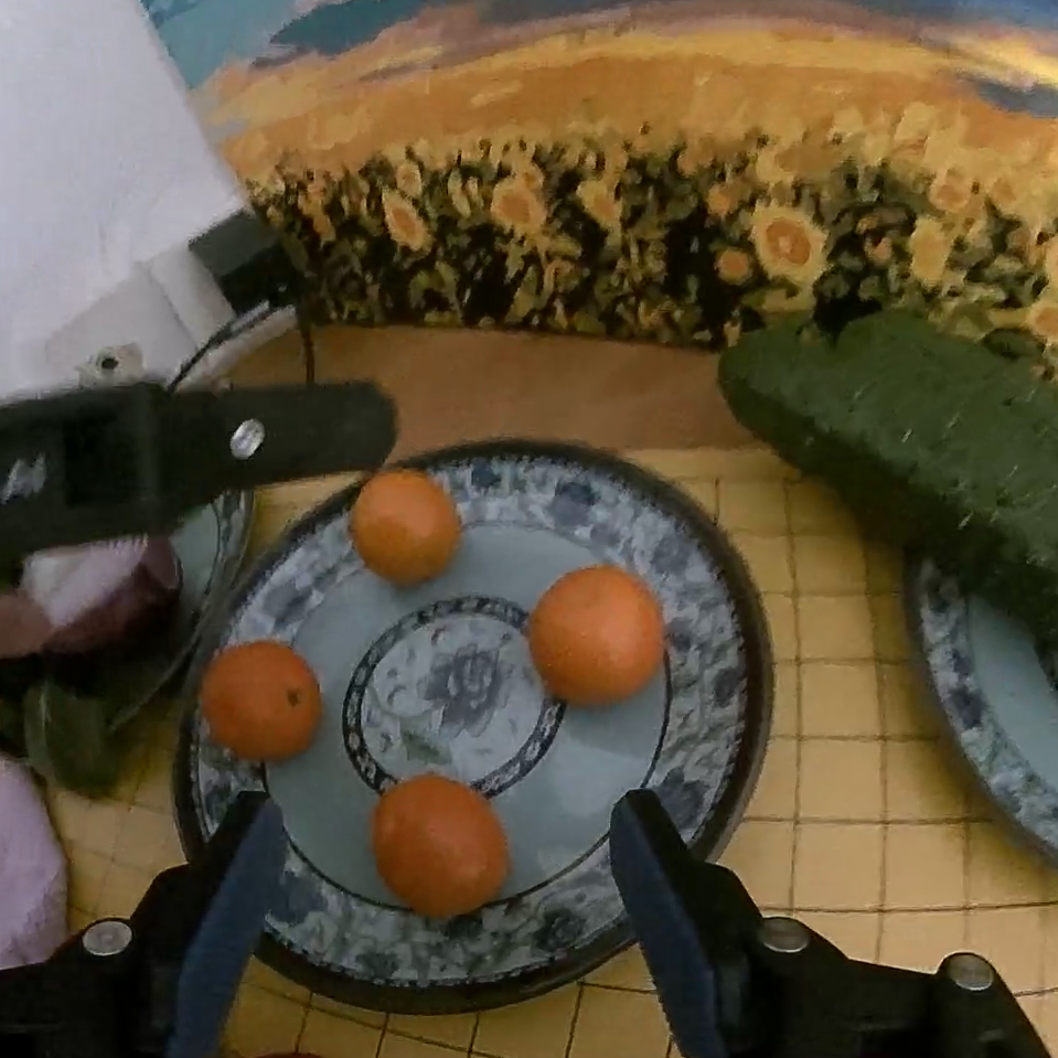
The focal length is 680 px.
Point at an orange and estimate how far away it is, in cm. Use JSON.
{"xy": [439, 835], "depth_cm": 14.4}
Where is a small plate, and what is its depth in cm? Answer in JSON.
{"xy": [427, 676], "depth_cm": 20.3}
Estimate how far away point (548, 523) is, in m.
0.215
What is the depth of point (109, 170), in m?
0.273
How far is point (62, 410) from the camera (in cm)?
6.8
